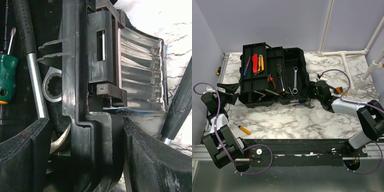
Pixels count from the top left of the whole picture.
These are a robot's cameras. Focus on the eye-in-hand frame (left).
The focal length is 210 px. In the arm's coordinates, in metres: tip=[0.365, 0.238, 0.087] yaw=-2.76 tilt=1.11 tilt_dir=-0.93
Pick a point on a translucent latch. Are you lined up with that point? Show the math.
Translucent latch: at (138, 69)
Spot straight below the gripper: (119, 125)
Offset right in the picture ≈ 0.034 m
Offset up in the picture ≈ 0.039 m
Picture right, in the arm's axes = (cos(yaw), sin(yaw)) = (cos(-2.76), sin(-2.76)) = (-0.928, -0.372)
Picture up, in the arm's axes = (-sin(yaw), cos(yaw)) = (0.372, -0.928)
Move = offset right · picture right + offset up · picture up = 0.034 · (-0.928, -0.372) + 0.039 · (0.372, -0.928) = (-0.017, -0.049) m
Goal = tip + move = (0.365, 0.238) + (-0.017, -0.049) = (0.348, 0.189) m
Distance to move = √((-0.017)² + (-0.049)²) = 0.052 m
Lined up (within 0.02 m)? 0.052 ≥ 0.02, so no
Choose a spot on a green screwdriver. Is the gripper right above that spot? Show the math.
Green screwdriver: at (1, 77)
Spot straight below the gripper: (119, 125)
Offset right in the picture ≈ -0.135 m
Offset up in the picture ≈ 0.059 m
Picture right, in the arm's axes = (cos(yaw), sin(yaw)) = (cos(-2.76), sin(-2.76)) = (-0.928, -0.372)
Picture up, in the arm's axes = (-sin(yaw), cos(yaw)) = (0.372, -0.928)
Move = offset right · picture right + offset up · picture up = -0.135 · (-0.928, -0.372) + 0.059 · (0.372, -0.928) = (0.147, -0.005) m
Goal = tip + move = (0.365, 0.238) + (0.147, -0.005) = (0.512, 0.233) m
Distance to move = √(0.147² + (-0.005)²) = 0.147 m
Lined up (within 0.02 m)? 0.147 ≥ 0.02, so no
